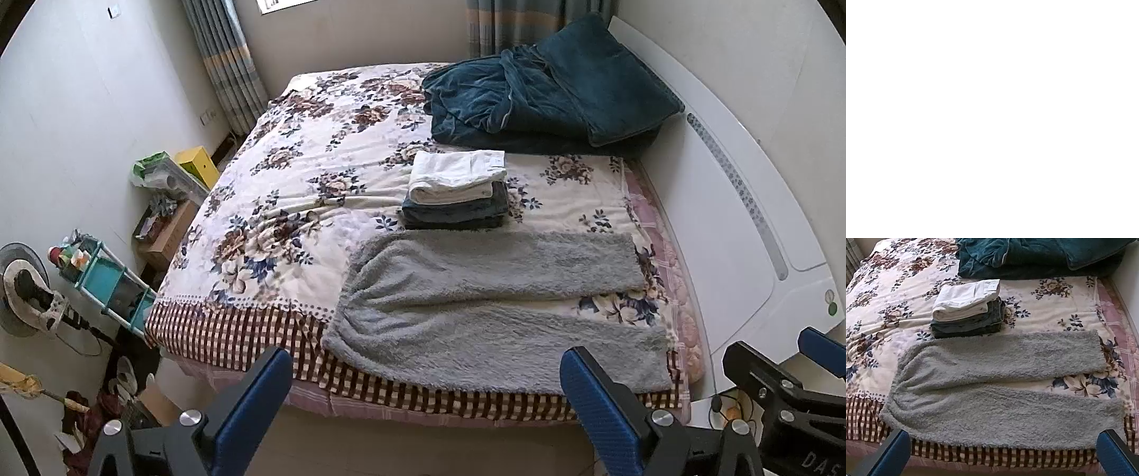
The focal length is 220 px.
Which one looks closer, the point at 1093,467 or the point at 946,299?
the point at 1093,467

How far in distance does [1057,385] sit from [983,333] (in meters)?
0.377

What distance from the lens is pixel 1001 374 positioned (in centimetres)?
79.9

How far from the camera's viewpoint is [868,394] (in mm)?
808

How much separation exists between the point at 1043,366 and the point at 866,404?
72.6 cm

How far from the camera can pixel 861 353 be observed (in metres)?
0.971

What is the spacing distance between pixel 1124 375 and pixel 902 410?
860 millimetres

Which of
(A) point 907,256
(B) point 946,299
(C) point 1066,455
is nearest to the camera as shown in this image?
(C) point 1066,455

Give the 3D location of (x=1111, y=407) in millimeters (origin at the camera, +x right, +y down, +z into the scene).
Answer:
(410, 175, 666)

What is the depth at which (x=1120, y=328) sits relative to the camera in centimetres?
89.0

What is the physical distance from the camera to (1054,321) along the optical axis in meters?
0.938

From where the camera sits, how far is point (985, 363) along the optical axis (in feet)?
2.784

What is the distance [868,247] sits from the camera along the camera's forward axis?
2156 millimetres

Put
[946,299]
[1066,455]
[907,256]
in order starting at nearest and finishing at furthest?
[1066,455] → [946,299] → [907,256]

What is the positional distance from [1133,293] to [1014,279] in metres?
0.640

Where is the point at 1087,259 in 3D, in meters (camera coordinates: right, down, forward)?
(0.484, -0.516, 0.991)

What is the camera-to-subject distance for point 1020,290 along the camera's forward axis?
107.3 centimetres

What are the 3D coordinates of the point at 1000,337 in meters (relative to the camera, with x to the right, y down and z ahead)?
(0.031, -0.077, 0.899)

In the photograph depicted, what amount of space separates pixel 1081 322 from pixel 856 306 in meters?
1.350

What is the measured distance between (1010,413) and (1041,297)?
1.977 feet

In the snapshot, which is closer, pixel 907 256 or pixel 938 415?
pixel 938 415

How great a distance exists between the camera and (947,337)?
3.064ft

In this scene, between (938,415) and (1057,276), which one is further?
(1057,276)
